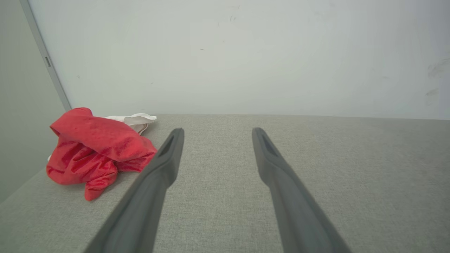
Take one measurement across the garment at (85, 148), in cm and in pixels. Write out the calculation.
Actual size ~ 11.0 cm
Opposite edges: (51, 125), (118, 172)
Apparent size = sqrt((118 - 51)**2 + (172 - 125)**2) = 82 px
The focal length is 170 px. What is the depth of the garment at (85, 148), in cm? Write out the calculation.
Depth = focal length * actual size / apparent size = 170 * 11.0 / 82 = 22.8 cm
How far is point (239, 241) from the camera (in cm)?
19.0
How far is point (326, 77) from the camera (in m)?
0.598
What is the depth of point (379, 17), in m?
0.503
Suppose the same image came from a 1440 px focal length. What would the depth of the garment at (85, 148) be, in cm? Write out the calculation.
Depth = focal length * actual size / apparent size = 1440 * 11.0 / 82 = 193.2 cm
